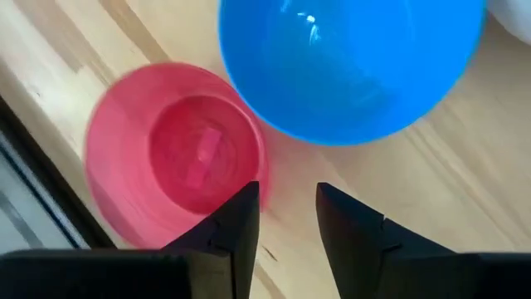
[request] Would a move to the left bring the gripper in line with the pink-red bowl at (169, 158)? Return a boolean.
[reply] True
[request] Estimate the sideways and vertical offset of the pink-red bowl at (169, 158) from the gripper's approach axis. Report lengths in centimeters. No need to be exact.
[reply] Shift 9 cm left and 2 cm down.
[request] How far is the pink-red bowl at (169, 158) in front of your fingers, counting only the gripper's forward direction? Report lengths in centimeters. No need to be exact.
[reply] Around 10 cm forward.
